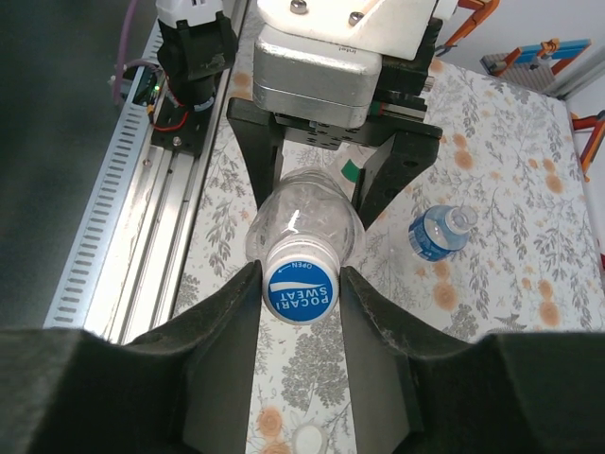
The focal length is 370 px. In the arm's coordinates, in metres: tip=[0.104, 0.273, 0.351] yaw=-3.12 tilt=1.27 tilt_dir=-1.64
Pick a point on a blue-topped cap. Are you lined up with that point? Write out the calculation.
Blue-topped cap: at (301, 288)
Spot straight below the gripper: (300, 273)
Error right in the image ≈ -0.002 m
Error up in the image ≈ -0.008 m
Image right, in the arm's axes = (cos(yaw), sin(yaw)) = (cos(-3.12), sin(-3.12)) = (-1.000, -0.022)
Image up, in the arm's axes = (-sin(yaw), cos(yaw)) = (0.022, -1.000)
Move = error right * image right + error up * image up = -0.002 * (-1.000, -0.022) + (-0.008) * (0.022, -1.000) = (0.002, 0.008) m
Target = tip + move = (0.104, 0.273) + (0.002, 0.008) = (0.106, 0.281) m
Length of the move = sqrt(0.002^2 + 0.008^2) = 0.008 m
Lined up (within 0.02 m)? 0.008 < 0.02, so yes
